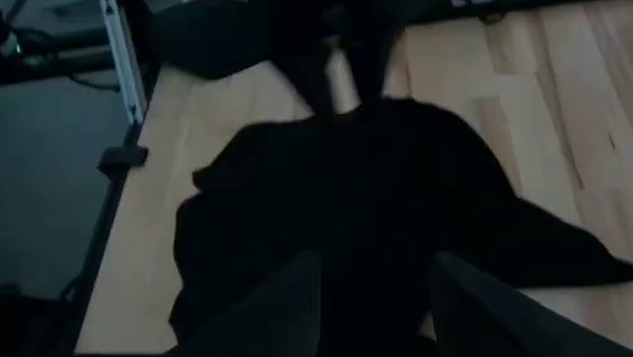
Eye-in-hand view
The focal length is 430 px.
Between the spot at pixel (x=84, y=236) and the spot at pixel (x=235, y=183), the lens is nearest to the spot at pixel (x=235, y=183).
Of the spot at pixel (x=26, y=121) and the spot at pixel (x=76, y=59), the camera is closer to the spot at pixel (x=76, y=59).
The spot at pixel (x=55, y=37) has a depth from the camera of six hundred fifty-four millimetres.
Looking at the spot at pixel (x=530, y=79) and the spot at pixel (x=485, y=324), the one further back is the spot at pixel (x=530, y=79).
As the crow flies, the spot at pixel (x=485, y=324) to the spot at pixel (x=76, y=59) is seven hundred six millimetres.
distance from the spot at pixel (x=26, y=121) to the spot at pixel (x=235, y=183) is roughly one thousand eight hundred ninety-three millimetres
